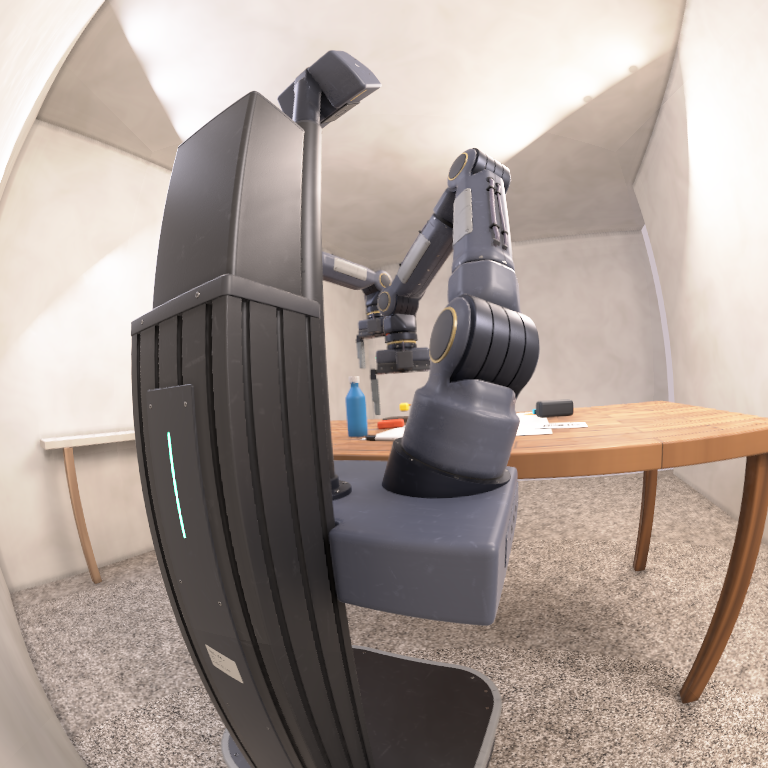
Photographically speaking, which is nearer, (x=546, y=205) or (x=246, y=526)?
(x=246, y=526)

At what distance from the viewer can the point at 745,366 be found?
43.02 inches

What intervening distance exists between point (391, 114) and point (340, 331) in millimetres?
2566

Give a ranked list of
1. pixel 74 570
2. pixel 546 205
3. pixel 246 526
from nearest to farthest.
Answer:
pixel 246 526, pixel 74 570, pixel 546 205

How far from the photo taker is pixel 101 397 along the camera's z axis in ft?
4.828

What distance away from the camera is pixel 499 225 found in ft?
1.407

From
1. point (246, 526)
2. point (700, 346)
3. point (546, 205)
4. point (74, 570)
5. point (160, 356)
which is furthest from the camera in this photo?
point (546, 205)

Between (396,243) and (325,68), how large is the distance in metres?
3.542

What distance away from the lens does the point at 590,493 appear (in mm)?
2197

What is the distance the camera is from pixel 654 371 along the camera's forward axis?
3.058 metres

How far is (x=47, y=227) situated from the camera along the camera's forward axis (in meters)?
1.084

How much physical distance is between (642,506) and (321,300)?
1.502 metres

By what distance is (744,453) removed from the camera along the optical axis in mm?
371

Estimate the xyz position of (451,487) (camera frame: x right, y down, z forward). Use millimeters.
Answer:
(72, 111, 351)

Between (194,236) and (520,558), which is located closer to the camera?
(194,236)

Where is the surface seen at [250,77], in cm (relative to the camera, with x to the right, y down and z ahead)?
(-71.3, -163.7, 121.4)

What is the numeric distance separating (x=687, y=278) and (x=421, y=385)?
125.05 inches

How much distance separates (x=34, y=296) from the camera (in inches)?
42.30

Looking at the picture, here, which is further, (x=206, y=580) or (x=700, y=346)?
(x=700, y=346)

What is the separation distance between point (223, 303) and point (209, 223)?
9.8cm

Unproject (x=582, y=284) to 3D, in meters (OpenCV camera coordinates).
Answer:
(2.302, -1.154, 3.409)

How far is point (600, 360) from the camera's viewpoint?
131.73 inches

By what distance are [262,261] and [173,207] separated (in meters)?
0.143
